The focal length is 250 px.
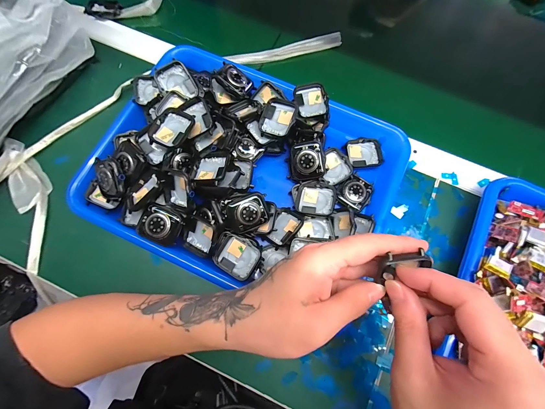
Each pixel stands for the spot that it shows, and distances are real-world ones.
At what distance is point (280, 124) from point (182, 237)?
0.166 m

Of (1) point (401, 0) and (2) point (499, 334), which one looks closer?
(2) point (499, 334)

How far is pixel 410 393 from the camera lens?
147 mm

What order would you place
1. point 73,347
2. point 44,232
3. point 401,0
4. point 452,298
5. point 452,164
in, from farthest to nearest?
point 401,0, point 452,164, point 44,232, point 73,347, point 452,298

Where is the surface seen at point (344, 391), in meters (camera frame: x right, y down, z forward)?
(0.073, 0.190, 0.254)

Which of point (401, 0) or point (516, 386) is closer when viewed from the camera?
point (516, 386)

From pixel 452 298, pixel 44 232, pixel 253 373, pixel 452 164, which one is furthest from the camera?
pixel 452 164

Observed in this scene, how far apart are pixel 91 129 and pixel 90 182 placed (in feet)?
0.324

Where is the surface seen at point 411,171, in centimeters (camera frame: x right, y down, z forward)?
(17.5, -4.2, 31.6)

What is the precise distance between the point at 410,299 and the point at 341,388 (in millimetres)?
153

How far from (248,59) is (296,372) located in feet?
1.291

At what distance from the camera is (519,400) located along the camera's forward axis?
0.114 m

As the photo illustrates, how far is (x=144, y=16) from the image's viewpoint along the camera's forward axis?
0.375m

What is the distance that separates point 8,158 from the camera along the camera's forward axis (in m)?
0.301

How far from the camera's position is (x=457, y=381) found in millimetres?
134

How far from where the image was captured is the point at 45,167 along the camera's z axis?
0.312 m

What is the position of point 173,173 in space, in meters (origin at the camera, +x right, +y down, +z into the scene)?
(-0.105, -0.033, 0.264)

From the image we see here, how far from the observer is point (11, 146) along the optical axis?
30.6 centimetres

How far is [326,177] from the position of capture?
0.306m

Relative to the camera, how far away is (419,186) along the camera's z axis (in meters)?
0.311

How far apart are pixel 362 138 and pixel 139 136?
0.261 metres

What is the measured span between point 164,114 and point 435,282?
0.920 ft

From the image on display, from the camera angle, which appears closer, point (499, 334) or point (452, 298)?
point (499, 334)
